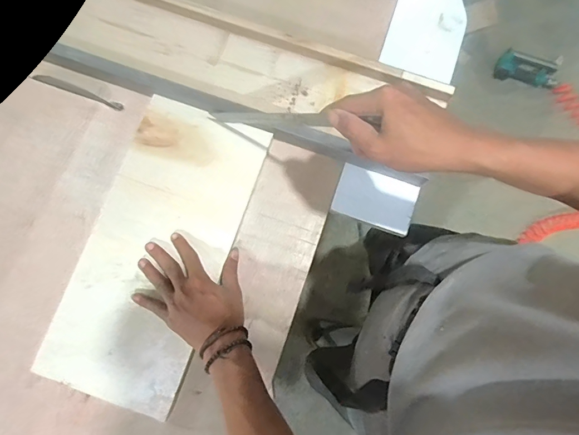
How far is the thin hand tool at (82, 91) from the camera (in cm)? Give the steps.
Edges: (34, 75), (124, 108)
True size across the view ≈ 14.5 cm
Size in the image = √((124 − 34)² + (108 − 75)²) = 96 px
Focal length ≈ 400 px
Distance = focal length × true size ÷ size in the image = 400 × 14.5 ÷ 96 = 60.4 cm
